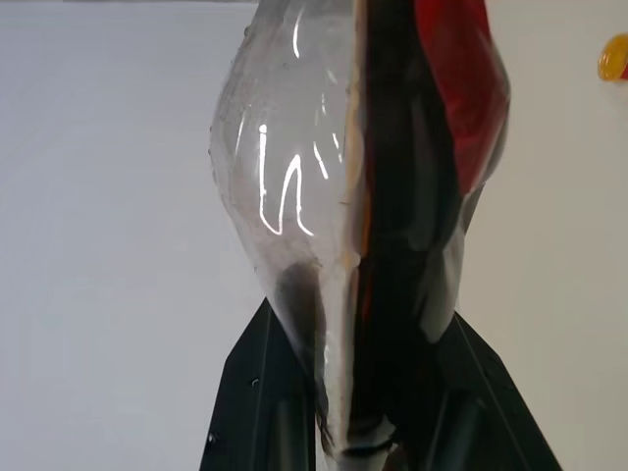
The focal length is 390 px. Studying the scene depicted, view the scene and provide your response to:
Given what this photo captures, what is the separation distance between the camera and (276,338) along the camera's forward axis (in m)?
0.070

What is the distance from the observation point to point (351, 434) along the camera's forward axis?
6.7 centimetres

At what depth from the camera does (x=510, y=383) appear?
2.61 inches

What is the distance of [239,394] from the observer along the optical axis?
0.198ft

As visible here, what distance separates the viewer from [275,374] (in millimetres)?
63

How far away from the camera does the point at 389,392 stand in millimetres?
67
